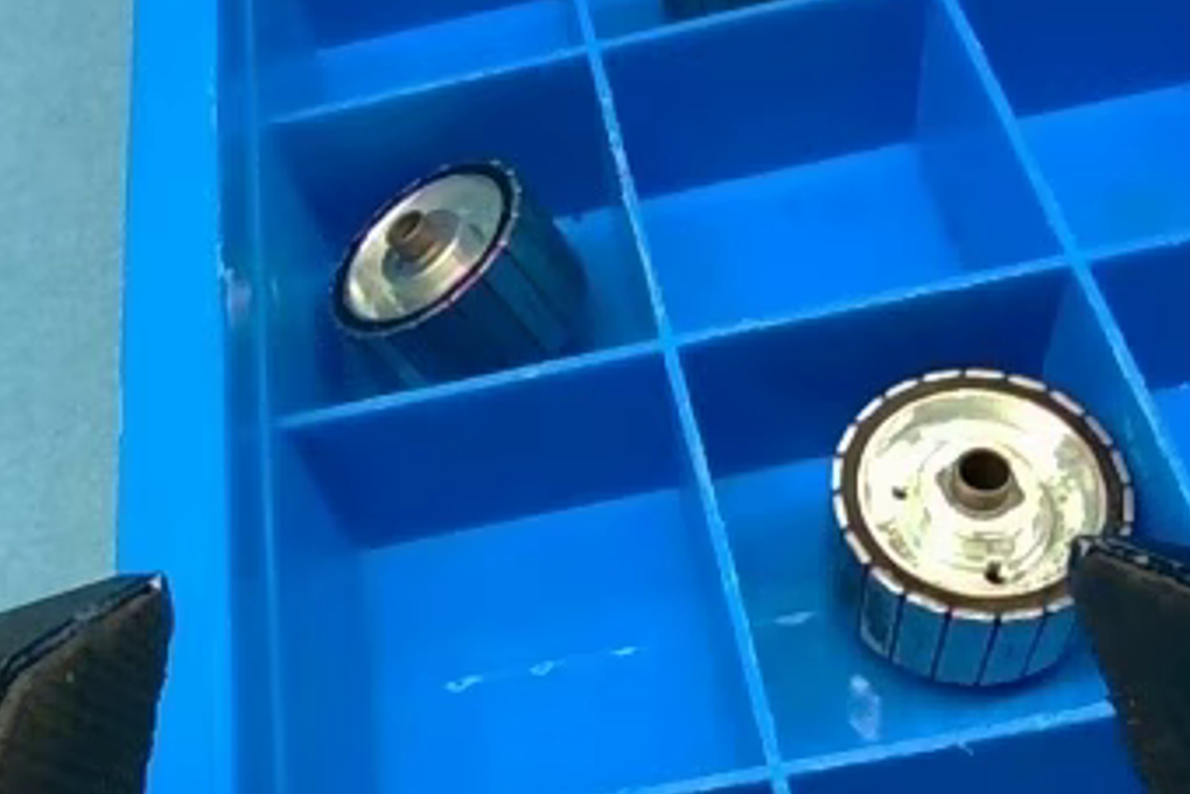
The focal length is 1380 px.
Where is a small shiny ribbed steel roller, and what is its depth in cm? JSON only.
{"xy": [978, 473], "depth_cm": 16.9}
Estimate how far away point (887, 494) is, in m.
0.17
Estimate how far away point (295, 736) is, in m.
0.15
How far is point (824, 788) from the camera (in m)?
0.15
